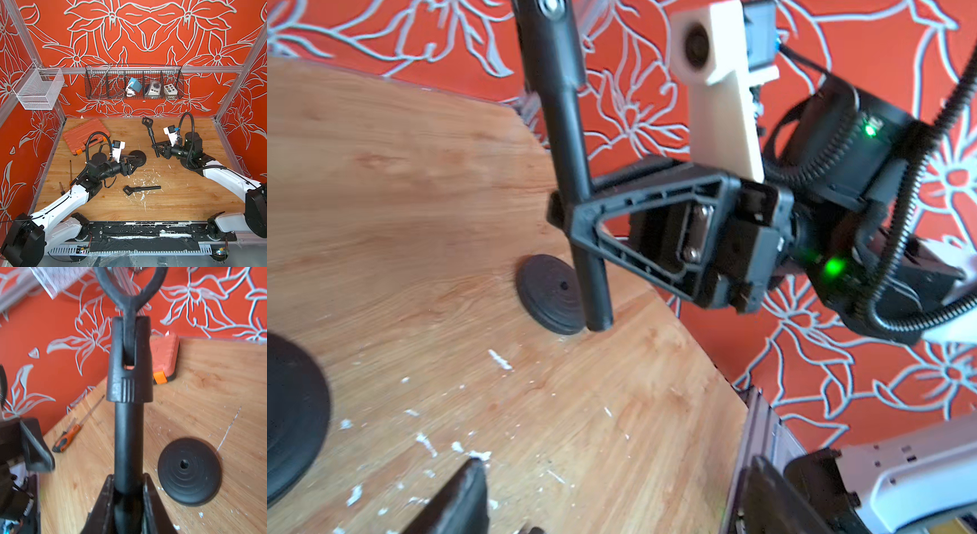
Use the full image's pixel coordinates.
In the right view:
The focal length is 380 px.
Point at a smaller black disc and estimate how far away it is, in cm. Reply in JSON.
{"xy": [551, 296], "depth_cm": 46.4}
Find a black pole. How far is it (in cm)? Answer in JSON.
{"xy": [566, 125], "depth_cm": 17.2}
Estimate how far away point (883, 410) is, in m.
0.655
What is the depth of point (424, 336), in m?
0.344
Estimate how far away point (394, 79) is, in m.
0.587
